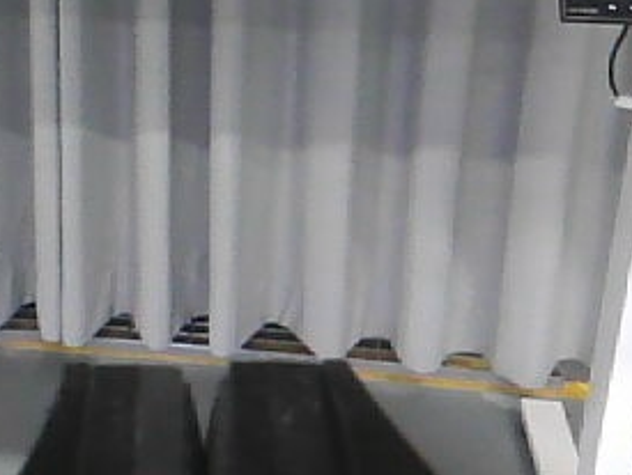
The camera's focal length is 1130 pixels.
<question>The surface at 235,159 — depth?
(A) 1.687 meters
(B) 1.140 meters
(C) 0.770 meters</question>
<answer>A</answer>
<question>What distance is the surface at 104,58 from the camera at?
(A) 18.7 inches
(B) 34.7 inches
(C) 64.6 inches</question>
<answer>C</answer>
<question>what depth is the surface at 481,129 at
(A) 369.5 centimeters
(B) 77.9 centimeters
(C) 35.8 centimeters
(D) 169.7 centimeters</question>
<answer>D</answer>
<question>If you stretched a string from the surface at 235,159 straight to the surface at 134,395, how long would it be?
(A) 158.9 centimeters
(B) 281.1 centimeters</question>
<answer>A</answer>
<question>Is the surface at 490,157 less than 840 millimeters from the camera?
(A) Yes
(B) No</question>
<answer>B</answer>
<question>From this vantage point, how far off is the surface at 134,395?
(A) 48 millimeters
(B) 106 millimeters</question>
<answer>B</answer>
